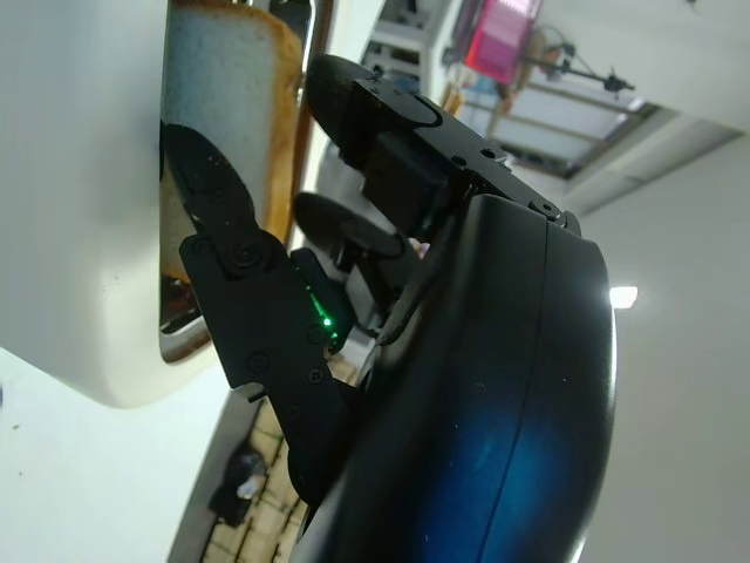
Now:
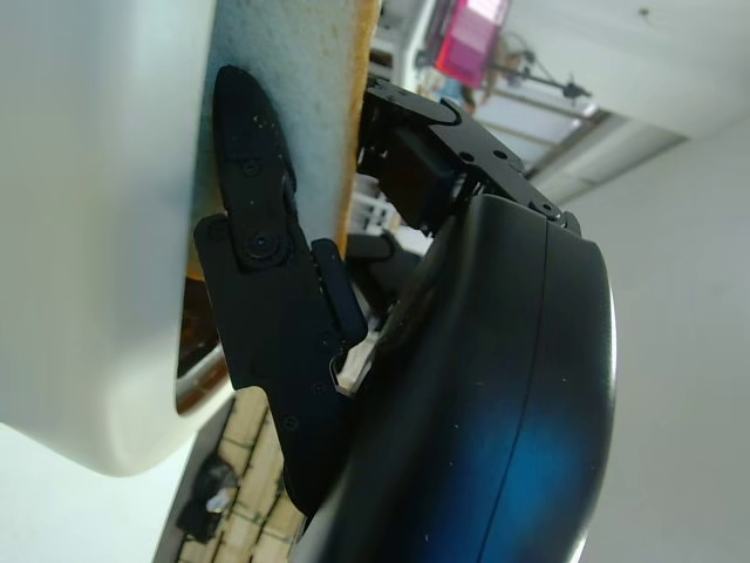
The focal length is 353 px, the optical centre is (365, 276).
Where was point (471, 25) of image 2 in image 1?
[503, 19]
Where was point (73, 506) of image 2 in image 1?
[100, 472]
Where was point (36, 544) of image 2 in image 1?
[65, 504]
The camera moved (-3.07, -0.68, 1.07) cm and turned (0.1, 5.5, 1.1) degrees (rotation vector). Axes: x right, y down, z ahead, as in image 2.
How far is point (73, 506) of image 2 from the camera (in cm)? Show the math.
In image 1: (100, 472)
Lens distortion: too large to triangulate
Depth by eye ≈ 33.1 cm
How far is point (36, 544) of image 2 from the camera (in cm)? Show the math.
In image 1: (65, 504)
Lens distortion: too large to triangulate
Depth by eye ≈ 29.4 cm
